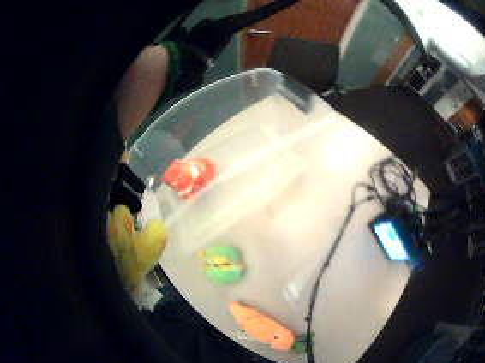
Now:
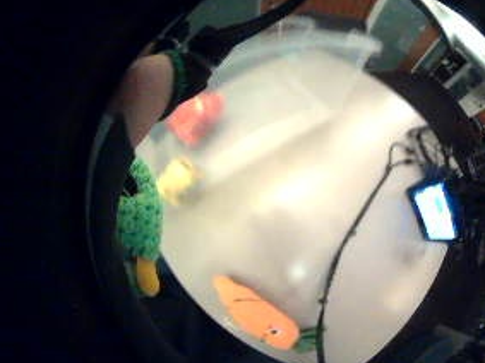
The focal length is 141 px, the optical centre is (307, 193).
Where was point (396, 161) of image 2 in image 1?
[359, 200]
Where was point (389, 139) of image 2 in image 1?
[354, 179]
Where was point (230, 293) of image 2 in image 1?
[241, 314]
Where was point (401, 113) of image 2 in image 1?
[364, 149]
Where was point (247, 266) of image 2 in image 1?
[249, 293]
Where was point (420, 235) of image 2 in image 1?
[383, 257]
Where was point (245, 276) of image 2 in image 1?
[248, 300]
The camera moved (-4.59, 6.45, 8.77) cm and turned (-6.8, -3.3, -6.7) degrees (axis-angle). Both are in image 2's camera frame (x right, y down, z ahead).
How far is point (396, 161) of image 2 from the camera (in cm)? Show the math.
Match in image 1: (359, 200)
Lens distortion: too large to triangulate
Estimated depth ~ 26.6 cm
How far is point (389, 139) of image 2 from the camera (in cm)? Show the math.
Match in image 1: (354, 179)
Lens distortion: too large to triangulate
Estimated depth ~ 27.6 cm
